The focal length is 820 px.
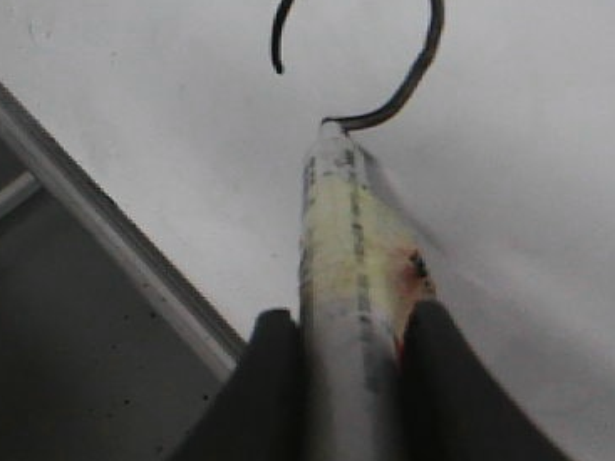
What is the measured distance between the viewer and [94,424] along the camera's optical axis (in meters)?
1.191

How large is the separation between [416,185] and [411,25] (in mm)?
38

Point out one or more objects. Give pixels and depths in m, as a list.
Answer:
- marker (351,270): 0.133 m

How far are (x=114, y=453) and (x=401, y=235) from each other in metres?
1.074

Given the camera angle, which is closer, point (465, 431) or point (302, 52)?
point (465, 431)

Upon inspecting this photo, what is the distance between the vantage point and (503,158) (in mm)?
176

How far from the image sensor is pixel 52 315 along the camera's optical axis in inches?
48.96

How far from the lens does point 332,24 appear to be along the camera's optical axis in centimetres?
19.3

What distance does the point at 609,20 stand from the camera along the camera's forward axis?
0.150 m

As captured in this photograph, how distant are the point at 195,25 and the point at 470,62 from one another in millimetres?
85

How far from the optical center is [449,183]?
0.617ft

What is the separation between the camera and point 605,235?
0.548ft

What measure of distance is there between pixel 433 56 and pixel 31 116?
0.176m

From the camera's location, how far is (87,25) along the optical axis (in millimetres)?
253

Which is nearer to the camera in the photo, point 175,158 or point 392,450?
point 392,450

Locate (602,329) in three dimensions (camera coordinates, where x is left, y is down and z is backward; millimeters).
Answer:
(-63, 21, -176)

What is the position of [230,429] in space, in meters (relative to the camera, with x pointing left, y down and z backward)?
(0.008, 0.020, -0.085)
